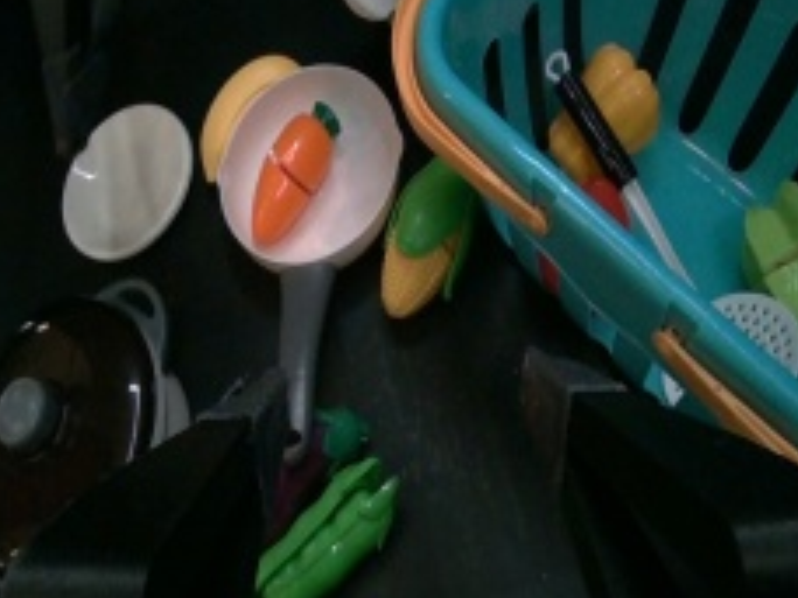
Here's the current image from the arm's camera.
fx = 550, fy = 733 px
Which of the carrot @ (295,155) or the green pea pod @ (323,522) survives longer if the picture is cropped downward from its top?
The green pea pod

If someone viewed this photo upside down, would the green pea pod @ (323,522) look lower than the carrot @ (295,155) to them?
No

